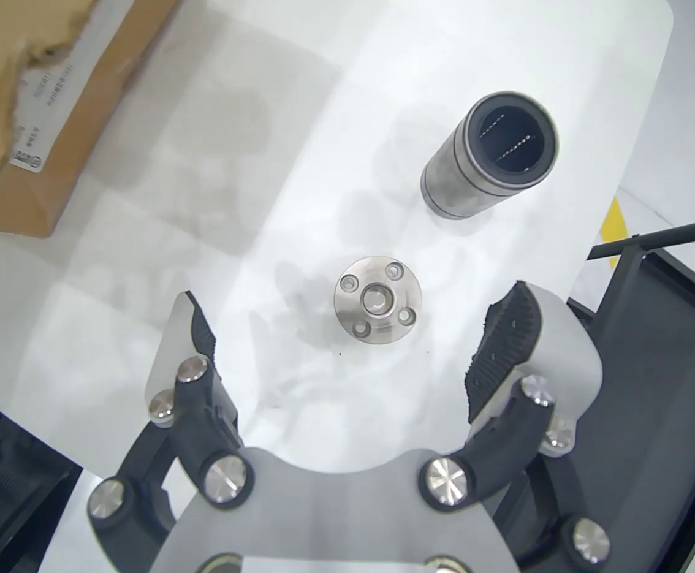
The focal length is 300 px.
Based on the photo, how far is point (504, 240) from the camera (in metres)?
0.208

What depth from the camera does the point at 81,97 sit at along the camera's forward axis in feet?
0.553

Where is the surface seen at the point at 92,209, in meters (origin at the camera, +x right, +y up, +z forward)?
(-0.180, 0.054, 0.198)

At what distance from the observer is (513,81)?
20.7 cm

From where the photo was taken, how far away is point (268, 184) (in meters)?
0.202

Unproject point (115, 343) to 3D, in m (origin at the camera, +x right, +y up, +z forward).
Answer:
(-0.162, -0.040, 0.200)

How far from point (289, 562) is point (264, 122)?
23.0 centimetres

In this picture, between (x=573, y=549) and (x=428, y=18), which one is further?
(x=428, y=18)

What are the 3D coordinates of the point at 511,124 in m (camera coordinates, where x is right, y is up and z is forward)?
(0.087, 0.086, 0.148)

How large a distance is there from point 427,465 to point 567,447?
0.043 metres

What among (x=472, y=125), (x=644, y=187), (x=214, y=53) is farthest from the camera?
(x=644, y=187)

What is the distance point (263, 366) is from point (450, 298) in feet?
0.458

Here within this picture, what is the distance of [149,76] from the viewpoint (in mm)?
199

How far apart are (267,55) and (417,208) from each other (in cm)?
15.6

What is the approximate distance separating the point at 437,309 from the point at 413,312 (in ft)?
0.098

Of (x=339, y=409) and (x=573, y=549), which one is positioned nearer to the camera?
(x=573, y=549)

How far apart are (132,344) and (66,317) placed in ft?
0.171

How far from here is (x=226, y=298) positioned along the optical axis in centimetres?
20.2

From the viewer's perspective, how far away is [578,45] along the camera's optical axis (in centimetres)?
21.0

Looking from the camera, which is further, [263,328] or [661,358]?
[661,358]

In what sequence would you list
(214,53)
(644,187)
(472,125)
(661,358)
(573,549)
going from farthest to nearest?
(644,187), (661,358), (214,53), (472,125), (573,549)

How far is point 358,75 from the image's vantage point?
20.4 cm

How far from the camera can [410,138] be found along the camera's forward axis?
0.672 feet
